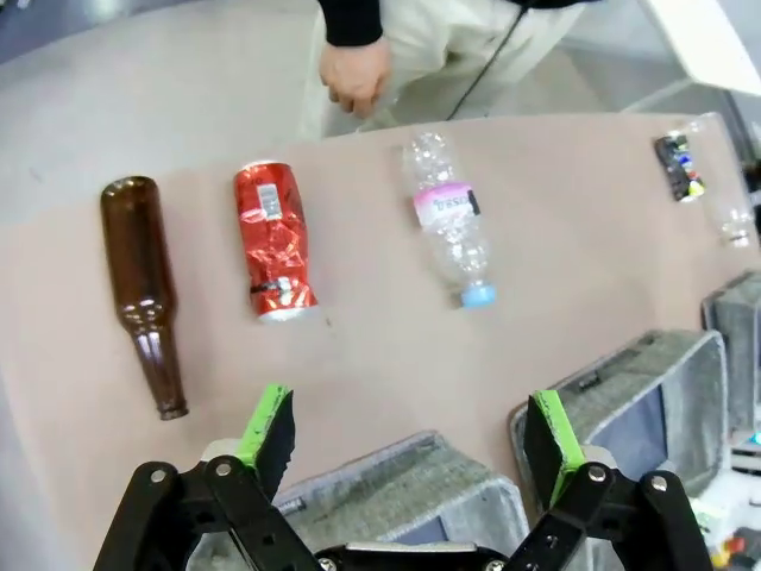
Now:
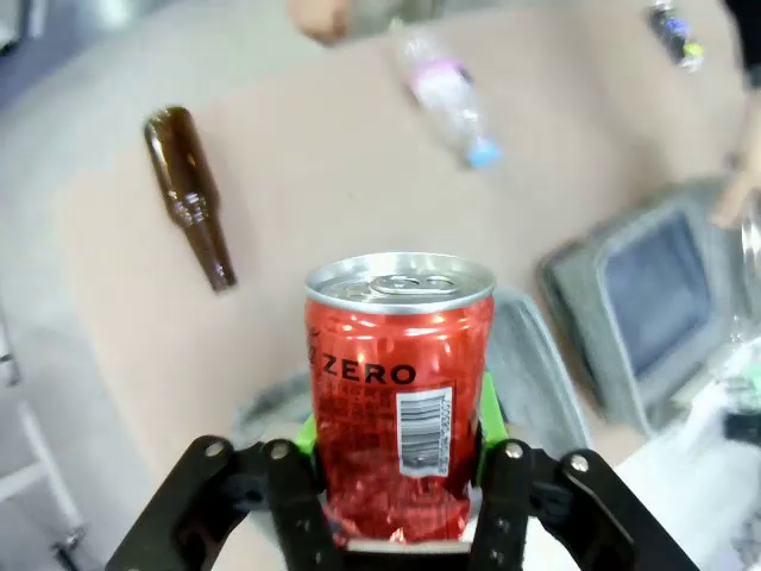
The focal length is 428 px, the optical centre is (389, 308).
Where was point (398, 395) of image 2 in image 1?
out of view
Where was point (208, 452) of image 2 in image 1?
on the gripper
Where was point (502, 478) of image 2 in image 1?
on the gripper
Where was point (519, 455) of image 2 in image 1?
on the gripper
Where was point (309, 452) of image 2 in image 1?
on the gripper
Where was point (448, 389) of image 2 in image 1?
out of view
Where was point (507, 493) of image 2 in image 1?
on the gripper
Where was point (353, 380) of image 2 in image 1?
out of view
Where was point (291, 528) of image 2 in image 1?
on the gripper
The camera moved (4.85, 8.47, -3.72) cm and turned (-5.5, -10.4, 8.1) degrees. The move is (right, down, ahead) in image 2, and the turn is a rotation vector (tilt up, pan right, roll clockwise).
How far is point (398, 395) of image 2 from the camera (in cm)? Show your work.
Same point in image 1: out of view, so can't triangulate
Depth: about 10.2 cm
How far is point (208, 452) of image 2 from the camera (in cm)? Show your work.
Same point in image 1: it moves with the camera, so can't triangulate
Depth: about 10.3 cm
